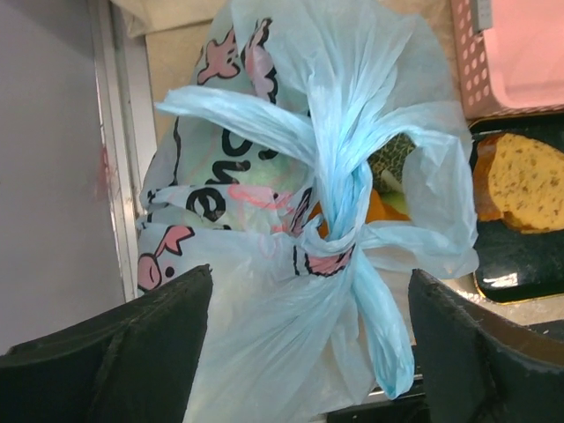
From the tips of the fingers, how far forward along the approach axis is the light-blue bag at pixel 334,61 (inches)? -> 3.5
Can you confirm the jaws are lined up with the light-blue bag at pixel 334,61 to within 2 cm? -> No.
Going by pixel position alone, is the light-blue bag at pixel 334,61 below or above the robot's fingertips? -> Above.
